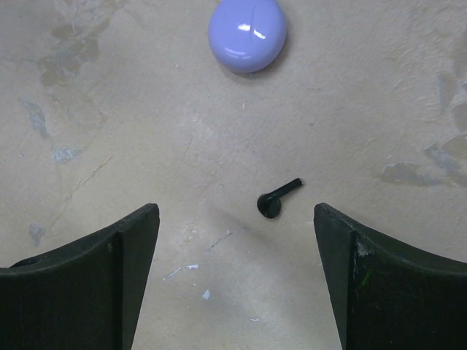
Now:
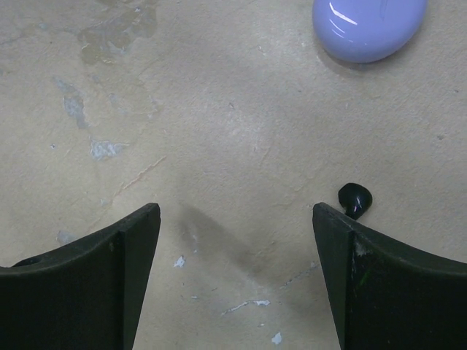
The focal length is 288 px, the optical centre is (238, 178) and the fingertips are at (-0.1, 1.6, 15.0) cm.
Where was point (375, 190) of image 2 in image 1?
[268, 169]
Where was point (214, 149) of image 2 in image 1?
[148, 146]
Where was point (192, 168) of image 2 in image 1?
[132, 163]
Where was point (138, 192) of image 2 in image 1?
[92, 186]
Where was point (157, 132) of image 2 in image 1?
[104, 137]
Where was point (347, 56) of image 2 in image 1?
[239, 67]
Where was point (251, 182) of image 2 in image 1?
[177, 170]
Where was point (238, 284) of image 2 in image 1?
[174, 253]
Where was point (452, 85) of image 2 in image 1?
[316, 85]
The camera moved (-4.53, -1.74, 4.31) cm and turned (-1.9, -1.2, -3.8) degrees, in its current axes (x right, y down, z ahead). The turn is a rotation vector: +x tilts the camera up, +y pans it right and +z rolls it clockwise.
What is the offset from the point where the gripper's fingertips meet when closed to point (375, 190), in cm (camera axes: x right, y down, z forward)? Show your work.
In image 1: (268, 169)
Lens distortion: small
With the camera's turn undone = (268, 169) rotated by (1.9, 1.2, 3.8) degrees = (275, 162)
Shift in x = 275 - 375 = -100 px
Pixels from centre = 275 - 238 = 37 px
Depth = (focal length × move right - pixels from centre × move ahead) / shift = (288 × (-4.53) - 37 × 4.31) / (-100) = (-1304.64 - 159.47) / (-100) = -1464.11 / (-100) = 14.6 cm
Right of the camera = (x - centre x) × depth / focal length = (375 - 238) × 14.6 / 288 = 6.9 cm
Down from the camera = (y - centre y) × depth / focal length = (190 - 178) × 14.6 / 288 = 0.6 cm
From the fingertips = (right, down, depth) - fingertips = (6.9, 0.6, 14.6) - (-0.1, 1.6, 15.0) = (7.0, -1.0, -0.4) cm
Would the fingertips close on that exact spot? no
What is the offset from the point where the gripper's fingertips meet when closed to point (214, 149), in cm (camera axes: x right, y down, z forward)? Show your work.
In image 1: (148, 146)
Lens distortion: small
With the camera's turn undone = (148, 146) rotated by (1.9, 1.2, 3.8) degrees = (157, 131)
Shift in x = 157 - 214 = -57 px
Pixels from centre = 157 - 238 = -81 px
Depth = (focal length × move right - pixels from centre × move ahead) / shift = (288 × (-4.53) - (-81) × 4.31) / (-57) = (-1304.64 - (-349.11)) / (-57) = -955.53 / (-57) = 16.8 cm
Right of the camera = (x - centre x) × depth / focal length = (214 - 238) × 16.8 / 288 = -1.4 cm
Down from the camera = (y - centre y) × depth / focal length = (149 - 178) × 16.8 / 288 = -1.7 cm
From the fingertips = (right, down, depth) - fingertips = (-1.4, -1.7, 16.8) - (-0.1, 1.6, 15.0) = (-1.3, -3.3, 1.8) cm
Would the fingertips close on that exact spot? no
